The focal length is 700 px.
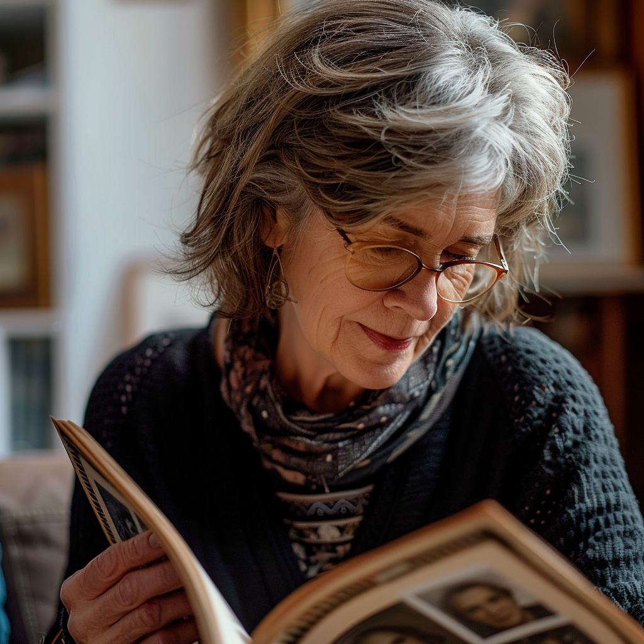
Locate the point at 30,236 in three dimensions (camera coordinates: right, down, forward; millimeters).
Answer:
(-1008, -295, 2418)

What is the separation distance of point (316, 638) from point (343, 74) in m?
0.58

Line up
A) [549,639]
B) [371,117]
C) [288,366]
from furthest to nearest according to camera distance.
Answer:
[288,366], [371,117], [549,639]

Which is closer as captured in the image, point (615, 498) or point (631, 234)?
point (615, 498)

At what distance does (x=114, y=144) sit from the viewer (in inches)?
98.7

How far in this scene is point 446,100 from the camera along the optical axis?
76 cm

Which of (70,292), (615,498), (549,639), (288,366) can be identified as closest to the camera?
(549,639)

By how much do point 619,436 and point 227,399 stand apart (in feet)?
6.63

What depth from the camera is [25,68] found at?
8.15 feet

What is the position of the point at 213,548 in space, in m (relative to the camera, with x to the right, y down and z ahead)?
(-0.16, 0.33, 1.01)

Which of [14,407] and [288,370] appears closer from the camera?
[288,370]

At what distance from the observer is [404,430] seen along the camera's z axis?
101 cm

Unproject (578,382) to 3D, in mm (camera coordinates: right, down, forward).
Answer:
(369, 87, 1008)

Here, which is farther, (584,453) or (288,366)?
(288,366)

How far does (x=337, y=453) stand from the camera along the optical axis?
982 millimetres

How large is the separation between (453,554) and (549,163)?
1.89ft

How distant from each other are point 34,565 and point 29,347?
4.69 ft

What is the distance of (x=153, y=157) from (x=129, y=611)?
6.71 feet

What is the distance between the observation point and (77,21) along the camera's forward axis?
2434 mm

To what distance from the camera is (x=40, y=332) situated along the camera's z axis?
2.48 meters

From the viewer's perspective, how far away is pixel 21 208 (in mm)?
2398

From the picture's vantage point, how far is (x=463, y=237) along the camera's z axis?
0.81m

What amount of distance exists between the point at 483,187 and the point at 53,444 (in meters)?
2.22
